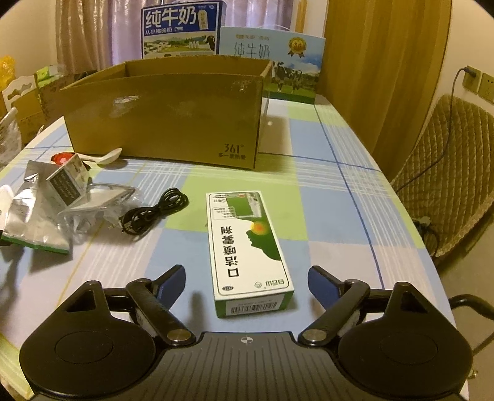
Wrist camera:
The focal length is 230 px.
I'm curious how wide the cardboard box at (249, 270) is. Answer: 55mm
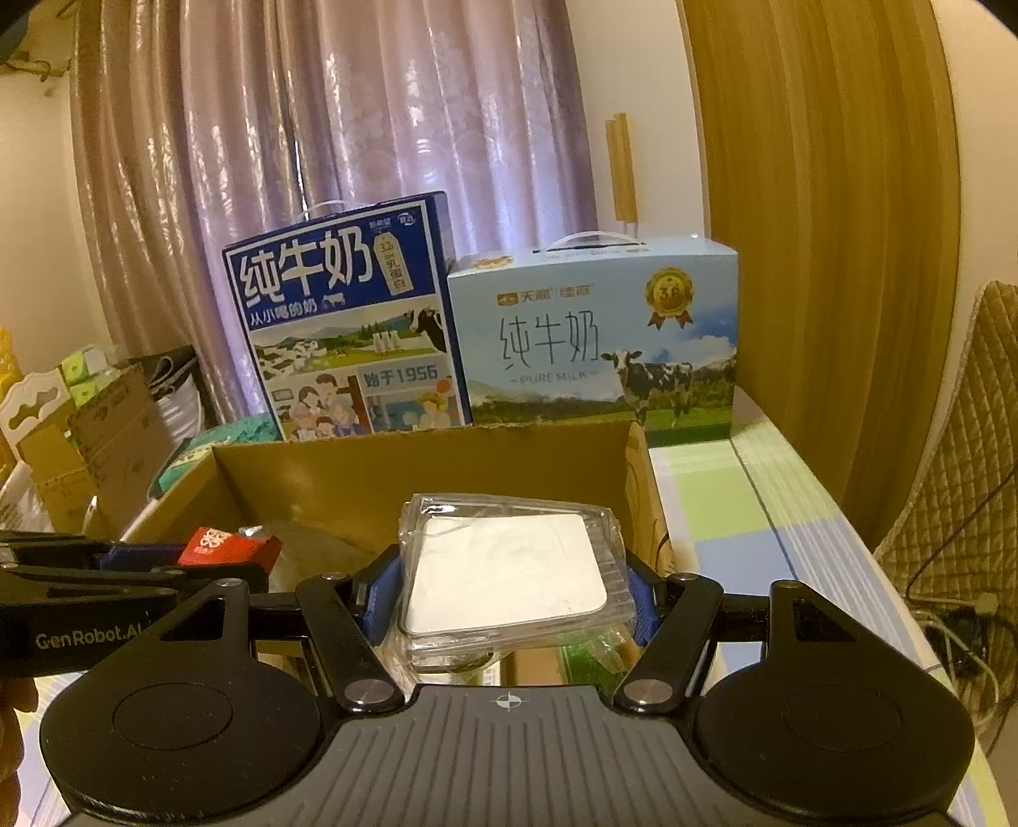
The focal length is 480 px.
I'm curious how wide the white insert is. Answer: 48mm
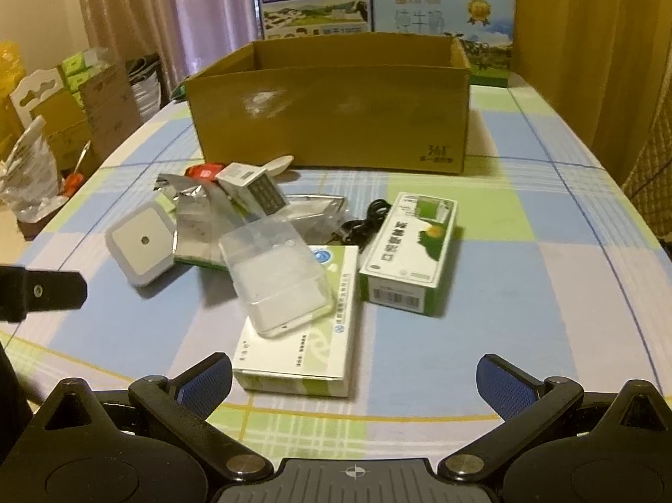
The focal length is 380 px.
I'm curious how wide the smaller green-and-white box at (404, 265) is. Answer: 57mm
